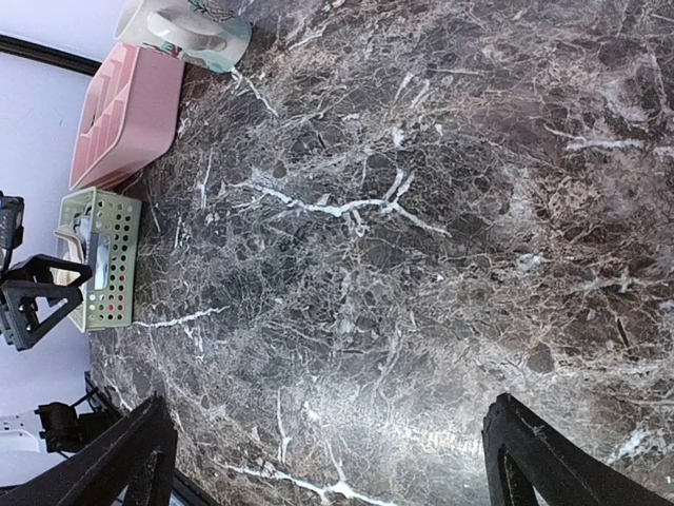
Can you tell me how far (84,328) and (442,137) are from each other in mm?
494

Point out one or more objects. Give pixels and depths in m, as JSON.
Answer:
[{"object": "basket", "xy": [105, 258], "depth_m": 0.445}]

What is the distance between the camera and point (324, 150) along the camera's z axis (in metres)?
0.278

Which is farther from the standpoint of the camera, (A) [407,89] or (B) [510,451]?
(A) [407,89]

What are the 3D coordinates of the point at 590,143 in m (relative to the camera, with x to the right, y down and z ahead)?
(0.148, -0.061, 0.159)

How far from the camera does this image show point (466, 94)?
0.208 meters

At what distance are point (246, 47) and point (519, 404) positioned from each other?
1.378 ft

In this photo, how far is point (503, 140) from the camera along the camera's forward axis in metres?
0.192

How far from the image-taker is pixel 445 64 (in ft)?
0.713

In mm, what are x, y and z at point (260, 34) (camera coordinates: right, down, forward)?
(-75, -246, 351)

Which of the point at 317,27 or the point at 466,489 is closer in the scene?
the point at 466,489

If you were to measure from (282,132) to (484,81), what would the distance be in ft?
0.591

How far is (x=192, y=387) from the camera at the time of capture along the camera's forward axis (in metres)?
0.375

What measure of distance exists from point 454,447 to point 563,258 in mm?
131

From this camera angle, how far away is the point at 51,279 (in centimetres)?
35.0

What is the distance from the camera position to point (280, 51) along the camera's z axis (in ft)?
1.069

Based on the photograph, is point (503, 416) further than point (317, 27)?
No

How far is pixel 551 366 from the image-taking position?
16.6 centimetres
